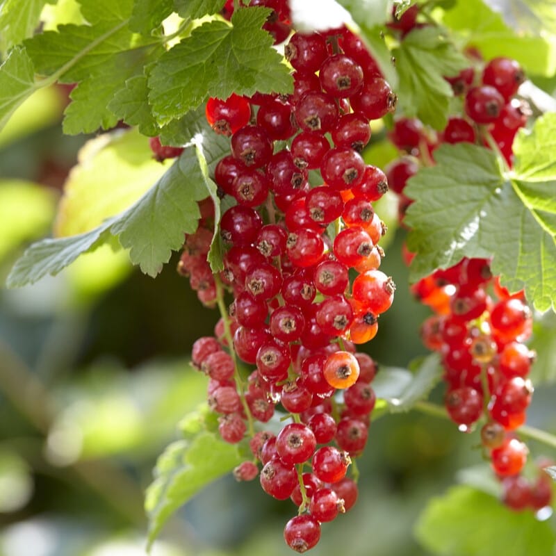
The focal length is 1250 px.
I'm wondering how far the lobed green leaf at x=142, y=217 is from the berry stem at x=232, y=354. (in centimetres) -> 3.6 cm
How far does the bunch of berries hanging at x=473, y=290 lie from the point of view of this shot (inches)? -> 12.0 in
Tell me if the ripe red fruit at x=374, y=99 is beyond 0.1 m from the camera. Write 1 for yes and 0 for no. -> 1
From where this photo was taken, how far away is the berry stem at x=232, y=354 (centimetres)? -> 27.3 cm
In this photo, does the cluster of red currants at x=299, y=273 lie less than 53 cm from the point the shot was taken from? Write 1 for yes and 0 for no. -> 1
